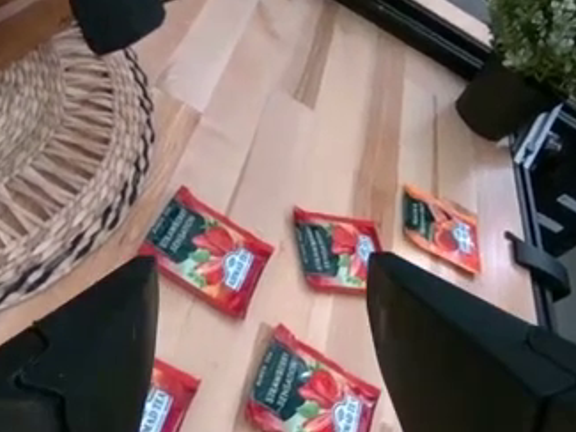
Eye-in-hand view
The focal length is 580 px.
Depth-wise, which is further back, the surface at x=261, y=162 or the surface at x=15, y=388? The surface at x=261, y=162, by depth.
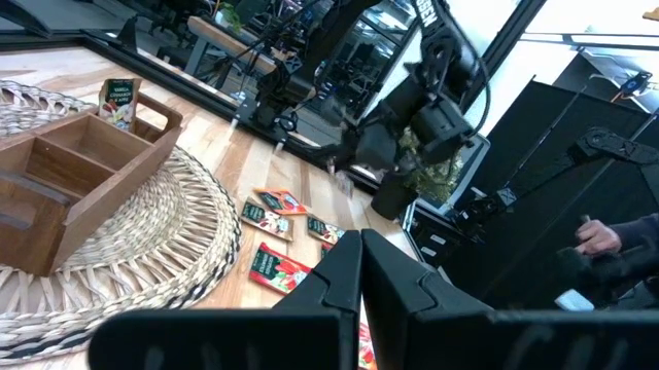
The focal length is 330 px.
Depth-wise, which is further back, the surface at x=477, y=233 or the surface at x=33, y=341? The surface at x=477, y=233, by depth.
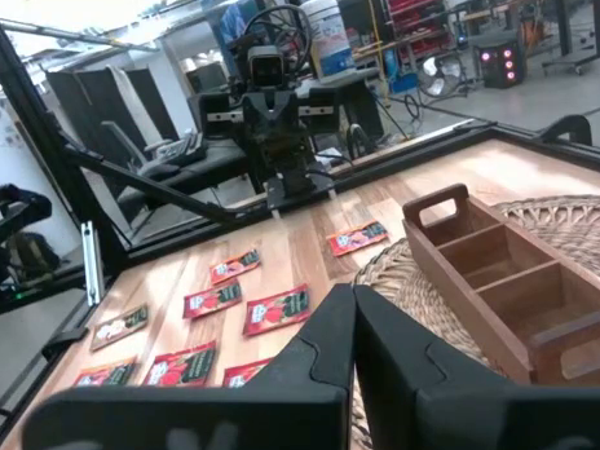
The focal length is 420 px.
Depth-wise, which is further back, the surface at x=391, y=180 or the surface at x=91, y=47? The surface at x=91, y=47, by depth.
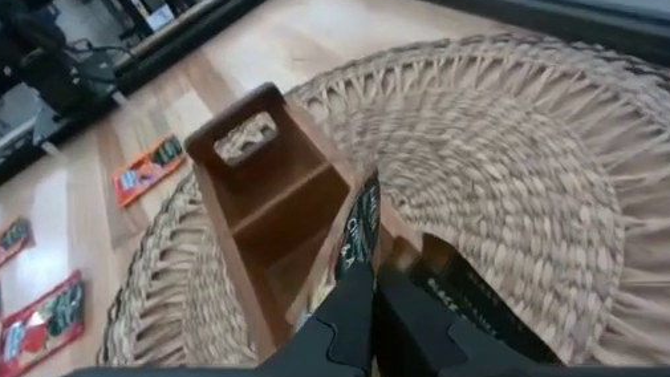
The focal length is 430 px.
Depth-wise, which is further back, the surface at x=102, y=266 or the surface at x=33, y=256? The surface at x=33, y=256, by depth.
